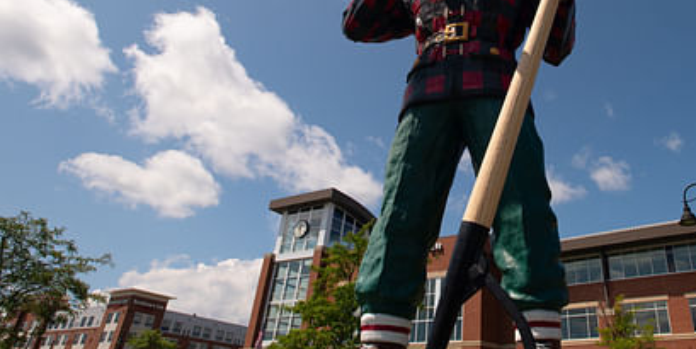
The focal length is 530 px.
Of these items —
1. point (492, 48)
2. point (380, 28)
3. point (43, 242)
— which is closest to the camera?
point (492, 48)

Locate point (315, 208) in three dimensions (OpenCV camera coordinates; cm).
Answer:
(-188, 217, 3839)

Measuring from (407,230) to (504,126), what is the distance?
106 centimetres

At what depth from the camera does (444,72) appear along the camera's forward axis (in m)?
3.31

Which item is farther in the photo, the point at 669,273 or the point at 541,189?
the point at 669,273

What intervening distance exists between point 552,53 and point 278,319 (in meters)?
32.8

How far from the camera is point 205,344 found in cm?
6965

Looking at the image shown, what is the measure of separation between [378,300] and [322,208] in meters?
35.0

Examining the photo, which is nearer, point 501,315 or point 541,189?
point 541,189

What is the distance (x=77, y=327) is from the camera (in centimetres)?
7062

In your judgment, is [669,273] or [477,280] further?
[669,273]

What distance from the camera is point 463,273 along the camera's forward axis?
2412mm

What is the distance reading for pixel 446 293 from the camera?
2.50m

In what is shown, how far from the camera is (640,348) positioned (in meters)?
19.7

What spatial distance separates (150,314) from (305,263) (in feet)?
117

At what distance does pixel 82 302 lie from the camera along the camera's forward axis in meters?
20.2

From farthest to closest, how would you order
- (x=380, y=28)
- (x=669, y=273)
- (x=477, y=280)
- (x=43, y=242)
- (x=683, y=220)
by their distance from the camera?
(x=669, y=273) → (x=43, y=242) → (x=683, y=220) → (x=380, y=28) → (x=477, y=280)

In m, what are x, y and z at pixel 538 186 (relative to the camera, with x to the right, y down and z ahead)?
(1.08, 0.08, 2.90)

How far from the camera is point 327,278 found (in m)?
17.5

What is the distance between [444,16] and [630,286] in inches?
991

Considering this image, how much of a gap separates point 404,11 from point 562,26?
1199mm

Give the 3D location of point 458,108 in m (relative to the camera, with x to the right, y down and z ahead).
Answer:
(0.69, -0.41, 3.26)

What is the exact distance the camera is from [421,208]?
3.25 m
